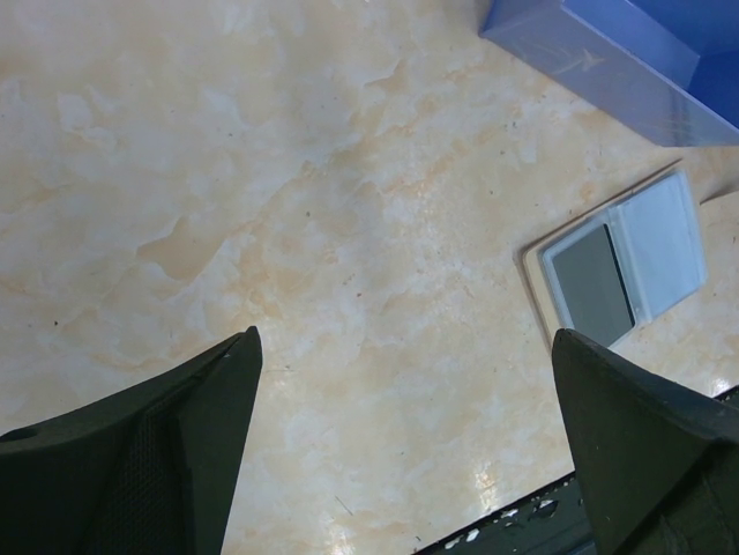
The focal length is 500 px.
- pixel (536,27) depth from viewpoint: 257 mm
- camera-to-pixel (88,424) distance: 83 mm
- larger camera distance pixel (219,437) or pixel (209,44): pixel (209,44)
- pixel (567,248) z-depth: 327 mm
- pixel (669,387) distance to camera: 94 mm
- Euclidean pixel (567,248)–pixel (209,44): 245 mm
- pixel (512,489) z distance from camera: 361 mm
